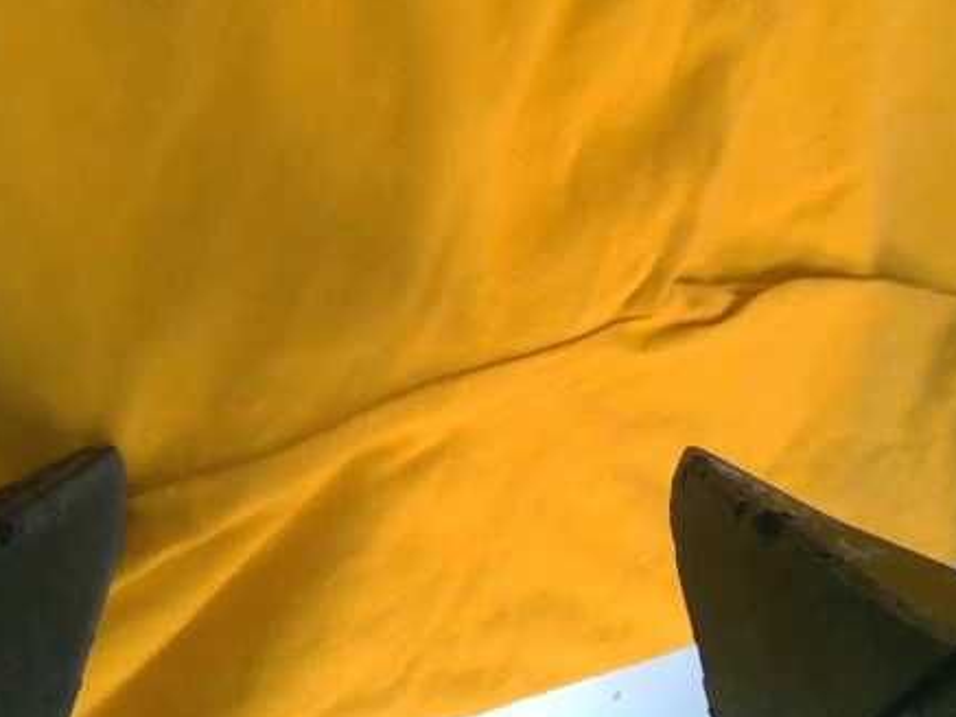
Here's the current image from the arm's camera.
the orange cloth seen at [335, 145] fingertip range: 5.3 centimeters
